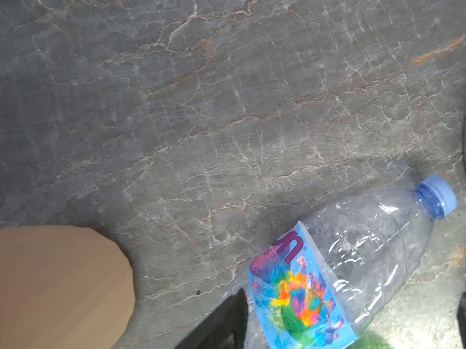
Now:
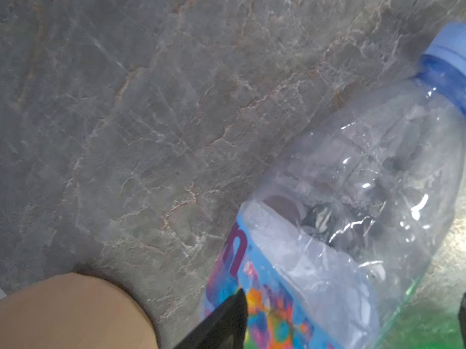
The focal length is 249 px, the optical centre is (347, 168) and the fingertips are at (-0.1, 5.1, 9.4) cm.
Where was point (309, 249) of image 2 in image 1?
[343, 259]
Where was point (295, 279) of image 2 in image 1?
[331, 273]
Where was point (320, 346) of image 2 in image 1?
[336, 317]
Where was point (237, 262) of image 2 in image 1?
[292, 255]
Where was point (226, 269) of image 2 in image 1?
[280, 258]
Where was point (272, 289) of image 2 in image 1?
[314, 276]
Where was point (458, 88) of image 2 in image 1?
[434, 203]
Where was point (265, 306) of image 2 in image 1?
[307, 286]
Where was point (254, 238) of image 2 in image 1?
[309, 243]
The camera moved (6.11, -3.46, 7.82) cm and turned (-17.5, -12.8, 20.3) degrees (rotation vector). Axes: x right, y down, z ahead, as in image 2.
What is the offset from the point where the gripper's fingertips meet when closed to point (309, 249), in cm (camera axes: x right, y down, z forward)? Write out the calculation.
Match in image 1: (343, 259)
Lens distortion: small
Without the rotation = (343, 259) rotated by (17.5, 12.8, -20.3) degrees = (415, 168)
Parallax in x = 415 - 309 = 106 px
Pixels from centre = 415 - 347 = 68 px
Depth = (focal length × move right - pixels from centre × move ahead) / parallax = (249 × 6.11 - 68 × 7.82) / 106 = (1521.39 - 531.76) / 106 = 989.63 / 106 = 9.3 cm
Right of the camera ≈ -1.4 cm
Down from the camera ≈ 2.8 cm
Offset = (right, down, depth) - fingertips = (-1.4, 2.8, 9.3) - (-0.1, 5.1, 9.4) = (-1.3, -2.3, -0.1) cm
If I closed now, would that point be between the fingertips? no
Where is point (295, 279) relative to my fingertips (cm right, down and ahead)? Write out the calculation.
Match in image 1: (331, 273)
Lens distortion: small
Without the rotation = (331, 273) rotated by (17.5, 12.8, -20.3) degrees = (408, 183)
Parallax in x = 408 - 295 = 113 px
Pixels from centre = 408 - 347 = 61 px
Depth = (focal length × move right - pixels from centre × move ahead) / parallax = (249 × 6.11 - 61 × 7.82) / 113 = (1521.39 - 477.02) / 113 = 1044.37 / 113 = 9.2 cm
Right of the camera ≈ -1.9 cm
Down from the camera ≈ 3.8 cm
Offset = (right, down, depth) - fingertips = (-1.9, 3.8, 9.2) - (-0.1, 5.1, 9.4) = (-1.8, -1.3, -0.2) cm
If I closed now, would that point be between the fingertips? maybe
